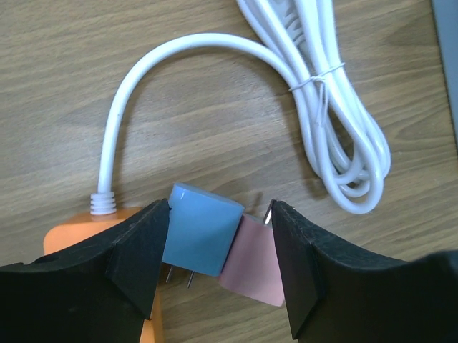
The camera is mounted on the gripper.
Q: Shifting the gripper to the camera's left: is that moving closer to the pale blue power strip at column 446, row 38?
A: no
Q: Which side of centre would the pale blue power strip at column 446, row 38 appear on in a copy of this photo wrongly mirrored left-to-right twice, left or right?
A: right
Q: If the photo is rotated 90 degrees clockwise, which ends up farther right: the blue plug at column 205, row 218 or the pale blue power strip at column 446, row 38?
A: the pale blue power strip
